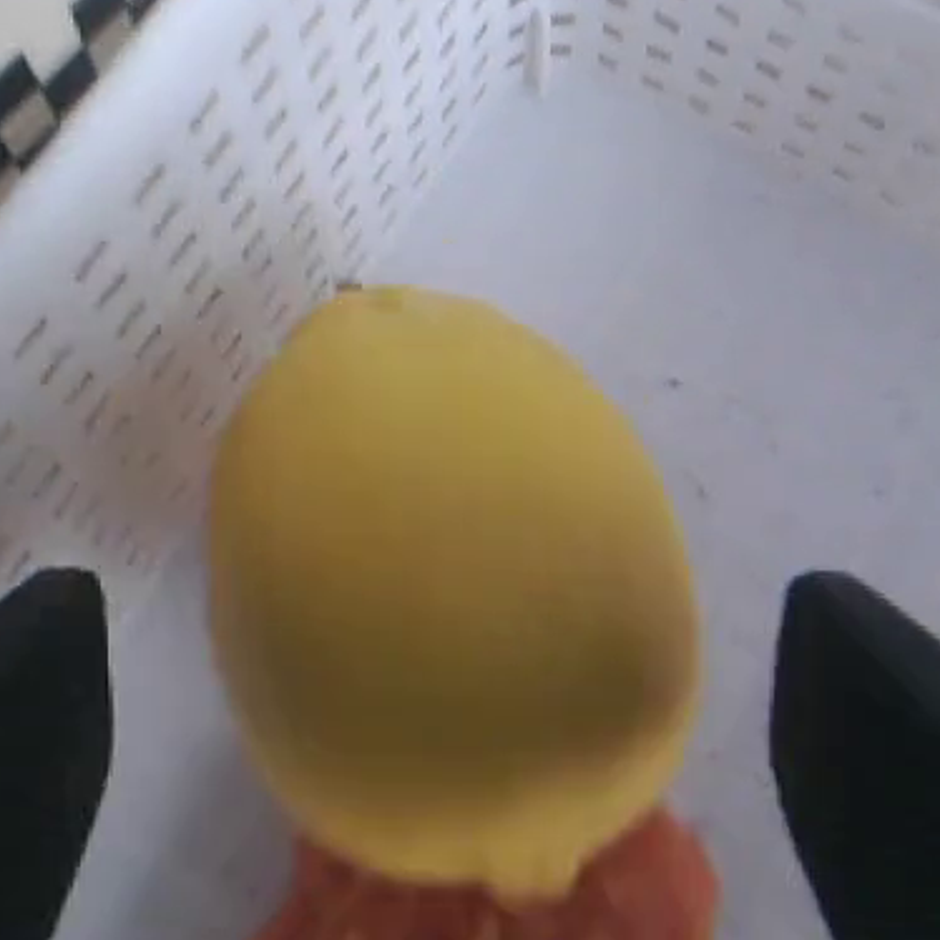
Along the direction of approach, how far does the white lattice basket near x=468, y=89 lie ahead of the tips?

Around 0.105 m to go.

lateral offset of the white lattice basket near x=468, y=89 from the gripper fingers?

Close to 0.005 m to the right.

